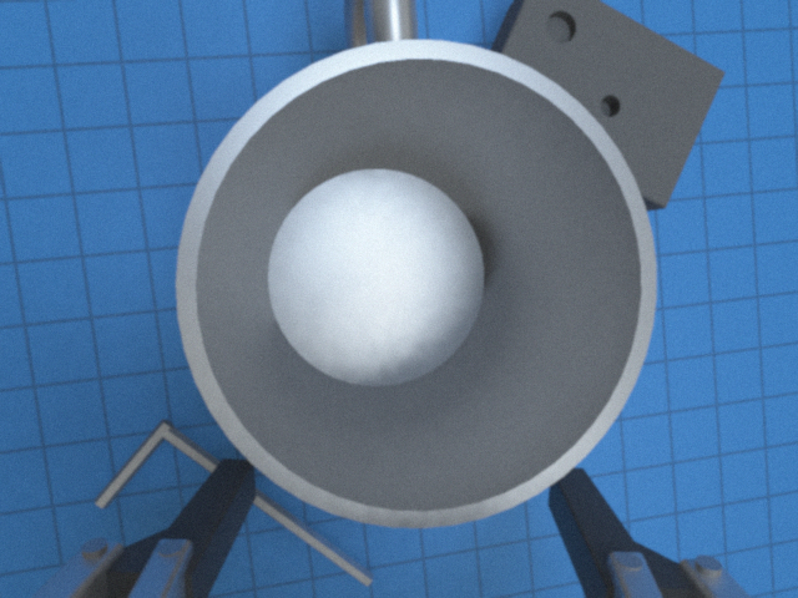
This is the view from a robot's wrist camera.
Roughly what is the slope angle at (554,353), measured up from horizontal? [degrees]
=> 87
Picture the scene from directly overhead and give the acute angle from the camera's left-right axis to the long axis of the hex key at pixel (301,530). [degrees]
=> 40
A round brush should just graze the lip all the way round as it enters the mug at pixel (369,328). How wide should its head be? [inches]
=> 3.0
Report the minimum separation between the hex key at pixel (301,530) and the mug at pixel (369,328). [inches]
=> 1.5
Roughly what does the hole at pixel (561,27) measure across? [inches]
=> 0.4
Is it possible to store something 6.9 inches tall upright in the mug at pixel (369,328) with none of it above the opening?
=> no
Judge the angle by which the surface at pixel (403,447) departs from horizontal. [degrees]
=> 87
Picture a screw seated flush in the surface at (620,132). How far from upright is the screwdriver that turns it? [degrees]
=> 0
